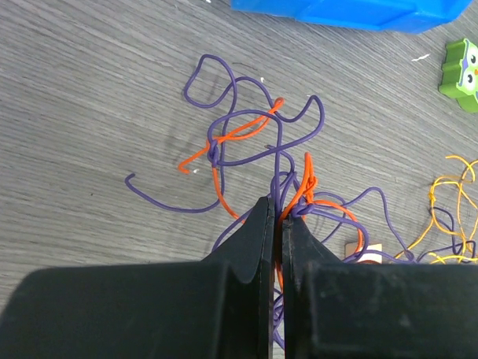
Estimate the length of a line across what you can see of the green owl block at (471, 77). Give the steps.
True span ≈ 5.7 cm
Edge pixels: (467, 110), (476, 47)
Apparent span = √((476 - 467)² + (110 - 47)²) = 64 px
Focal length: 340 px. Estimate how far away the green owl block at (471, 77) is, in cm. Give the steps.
Depth = focal length × true span / apparent span = 340 × 5.7 / 64 = 30.3 cm
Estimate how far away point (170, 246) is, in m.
0.193
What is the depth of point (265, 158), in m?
0.222
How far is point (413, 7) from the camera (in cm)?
21.1
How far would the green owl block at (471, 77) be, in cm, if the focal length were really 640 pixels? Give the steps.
Depth = focal length × true span / apparent span = 640 × 5.7 / 64 = 57.0 cm
